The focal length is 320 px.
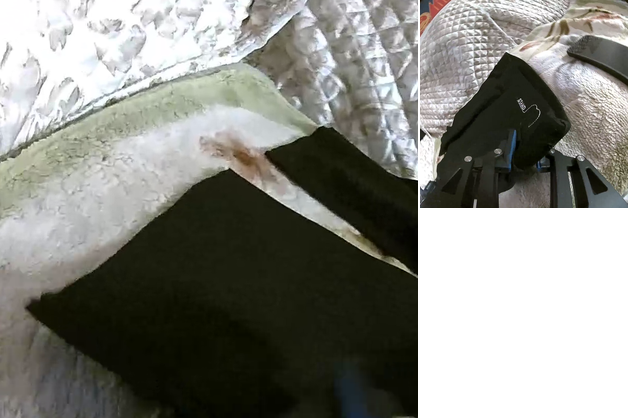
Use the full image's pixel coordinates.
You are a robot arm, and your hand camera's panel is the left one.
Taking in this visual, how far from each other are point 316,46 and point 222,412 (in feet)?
1.26

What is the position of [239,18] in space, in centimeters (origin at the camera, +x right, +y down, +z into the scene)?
(2.1, -23.4, 34.3)

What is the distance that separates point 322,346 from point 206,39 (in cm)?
30.4

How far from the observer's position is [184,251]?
145mm

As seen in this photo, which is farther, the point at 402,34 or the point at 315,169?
the point at 402,34

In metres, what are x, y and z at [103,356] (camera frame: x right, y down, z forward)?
(-0.039, 0.048, 0.101)

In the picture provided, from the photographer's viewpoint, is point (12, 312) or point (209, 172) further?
point (209, 172)

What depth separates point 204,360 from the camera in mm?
107

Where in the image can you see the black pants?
(271,316)

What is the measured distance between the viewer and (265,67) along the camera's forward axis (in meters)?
0.39

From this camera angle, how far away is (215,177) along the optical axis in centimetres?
19.4

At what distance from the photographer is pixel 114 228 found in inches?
5.78

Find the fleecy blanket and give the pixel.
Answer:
(4, 295)

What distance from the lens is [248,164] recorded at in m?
0.23

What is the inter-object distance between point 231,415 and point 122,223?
9.8 centimetres

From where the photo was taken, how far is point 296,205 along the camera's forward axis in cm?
21.1

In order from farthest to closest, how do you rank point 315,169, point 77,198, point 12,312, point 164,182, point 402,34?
point 402,34
point 315,169
point 164,182
point 77,198
point 12,312

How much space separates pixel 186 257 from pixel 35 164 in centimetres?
10.1

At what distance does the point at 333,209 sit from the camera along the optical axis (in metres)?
0.22
